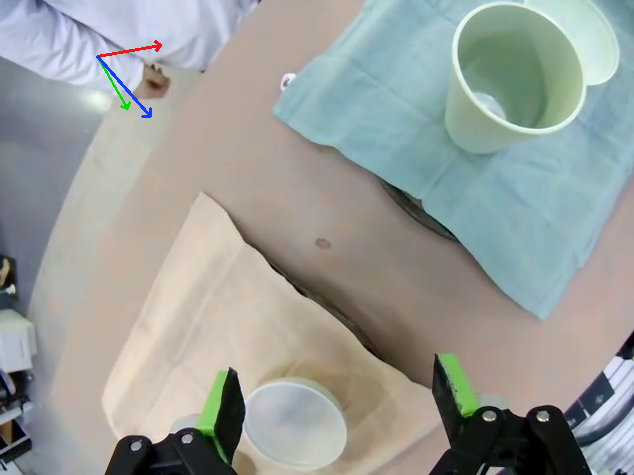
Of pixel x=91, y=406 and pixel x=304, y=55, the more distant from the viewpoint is pixel x=91, y=406.
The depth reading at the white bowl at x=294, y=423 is 372 mm.
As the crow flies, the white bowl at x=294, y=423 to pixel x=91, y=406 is 393 mm.
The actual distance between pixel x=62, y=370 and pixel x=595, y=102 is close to 880 mm.
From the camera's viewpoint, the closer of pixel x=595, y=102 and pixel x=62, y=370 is pixel x=595, y=102.
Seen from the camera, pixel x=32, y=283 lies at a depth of 1704 mm.
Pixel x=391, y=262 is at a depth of 359 mm.
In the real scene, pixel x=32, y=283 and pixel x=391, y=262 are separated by 2259 mm, point to point.
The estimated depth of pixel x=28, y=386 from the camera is 1845 mm.
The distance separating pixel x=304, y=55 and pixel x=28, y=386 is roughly 2823 mm.
